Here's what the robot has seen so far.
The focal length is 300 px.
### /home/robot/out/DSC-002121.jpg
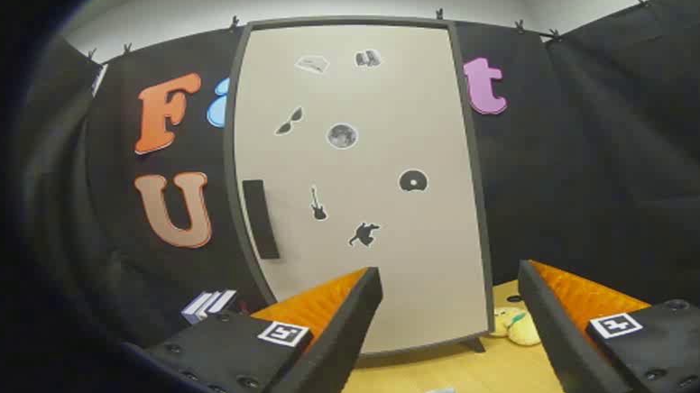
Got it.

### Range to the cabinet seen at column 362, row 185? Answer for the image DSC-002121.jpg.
17.8in

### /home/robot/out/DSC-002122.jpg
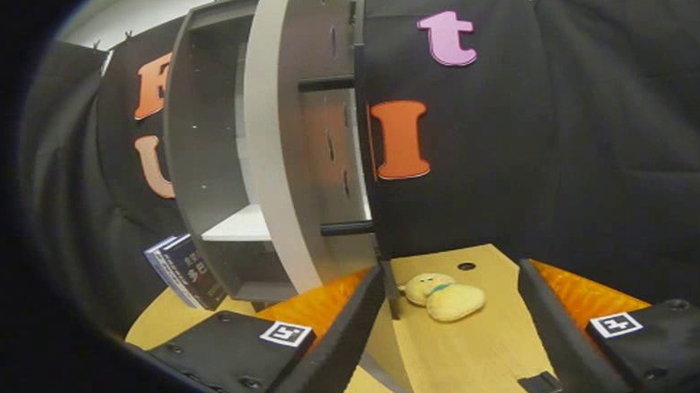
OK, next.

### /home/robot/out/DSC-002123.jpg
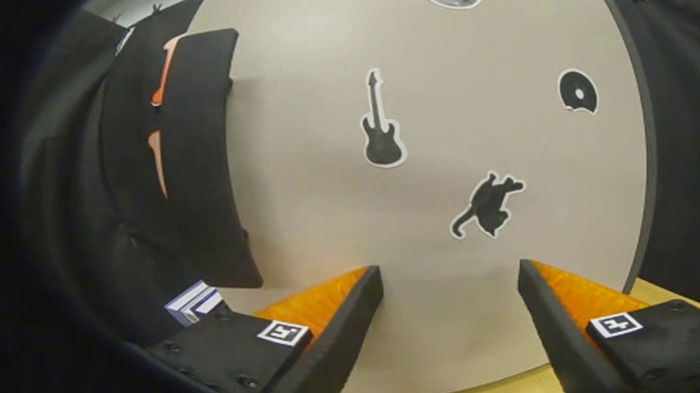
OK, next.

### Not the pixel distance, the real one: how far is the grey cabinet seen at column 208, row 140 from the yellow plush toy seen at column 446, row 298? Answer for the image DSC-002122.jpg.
28.1in

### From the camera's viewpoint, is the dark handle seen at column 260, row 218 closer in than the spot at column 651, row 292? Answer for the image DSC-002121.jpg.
yes

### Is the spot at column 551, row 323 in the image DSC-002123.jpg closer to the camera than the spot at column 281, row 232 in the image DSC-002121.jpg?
yes

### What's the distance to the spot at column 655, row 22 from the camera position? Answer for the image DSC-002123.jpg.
17.1in

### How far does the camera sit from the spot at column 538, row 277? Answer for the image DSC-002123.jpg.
4.5in

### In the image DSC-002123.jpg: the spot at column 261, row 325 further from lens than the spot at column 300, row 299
no

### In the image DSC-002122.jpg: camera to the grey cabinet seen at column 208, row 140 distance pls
25.6in

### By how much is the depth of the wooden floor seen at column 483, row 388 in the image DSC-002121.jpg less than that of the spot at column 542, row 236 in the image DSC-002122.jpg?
21.0in

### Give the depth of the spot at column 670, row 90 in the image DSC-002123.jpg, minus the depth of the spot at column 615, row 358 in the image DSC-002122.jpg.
17.1in

